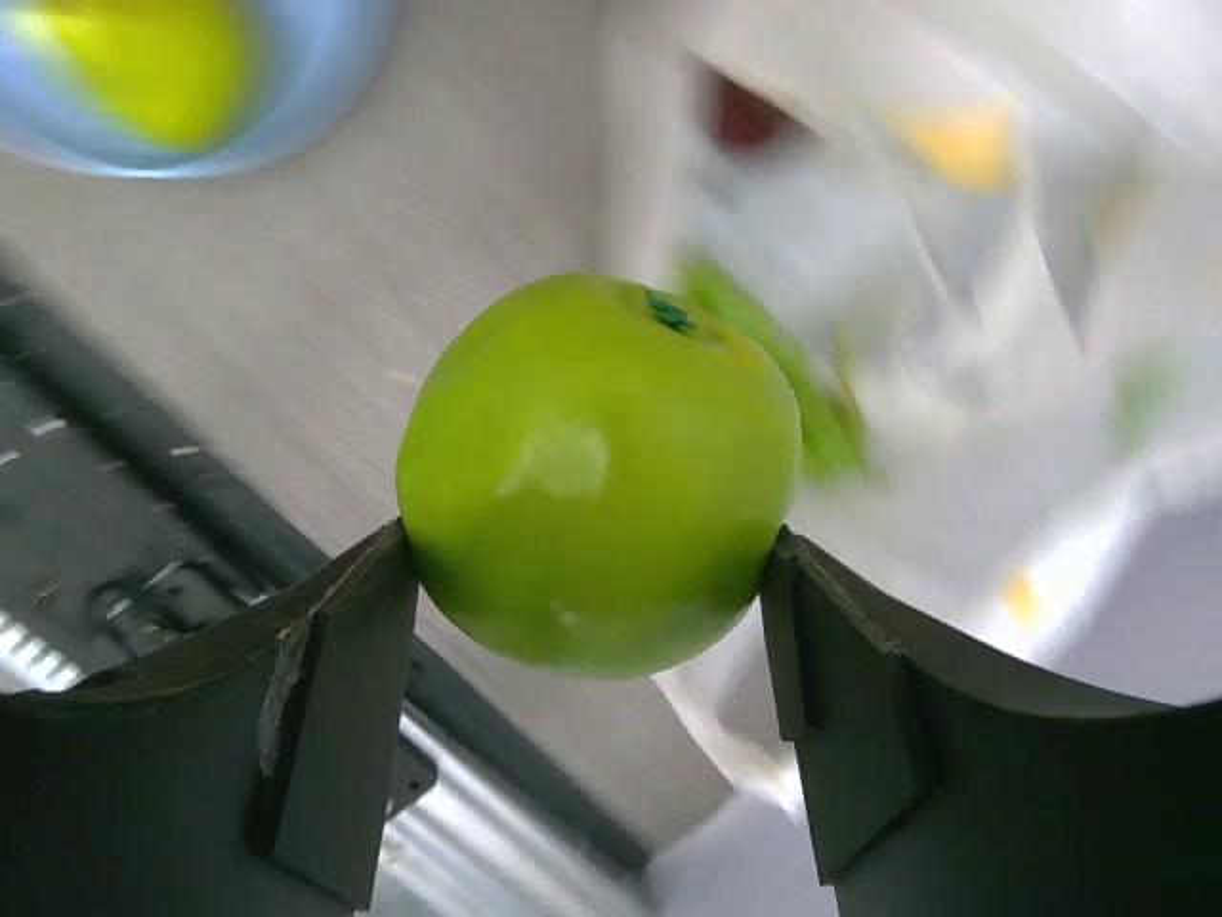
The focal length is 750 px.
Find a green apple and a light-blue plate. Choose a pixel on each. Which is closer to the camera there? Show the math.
Green apple: at (600, 469), depth ~ 11.4 cm
Light-blue plate: at (329, 42), depth ~ 31.0 cm
Depths: 11.4 < 31.0
Closer to the camera: green apple
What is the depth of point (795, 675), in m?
0.132
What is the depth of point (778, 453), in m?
0.129
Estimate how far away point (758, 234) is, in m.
0.380
